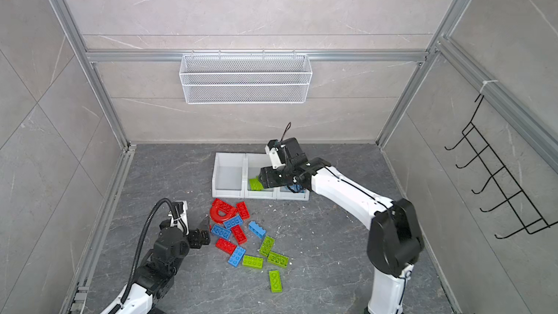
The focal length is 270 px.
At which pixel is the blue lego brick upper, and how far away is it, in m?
(235, 220), 0.958 m
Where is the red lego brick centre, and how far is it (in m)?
(236, 230), 0.936 m
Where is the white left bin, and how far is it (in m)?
(228, 180), 1.088 m
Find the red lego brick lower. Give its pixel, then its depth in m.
(226, 245), 0.901 m
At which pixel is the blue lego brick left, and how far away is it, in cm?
(221, 232), 93.3 cm
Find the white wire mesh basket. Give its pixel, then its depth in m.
(288, 83), 0.897 m
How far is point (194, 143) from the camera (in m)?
1.237
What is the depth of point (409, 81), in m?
1.028
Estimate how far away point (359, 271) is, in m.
0.869
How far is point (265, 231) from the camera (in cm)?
92.9
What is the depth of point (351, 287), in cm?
84.0
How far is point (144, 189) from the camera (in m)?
1.072
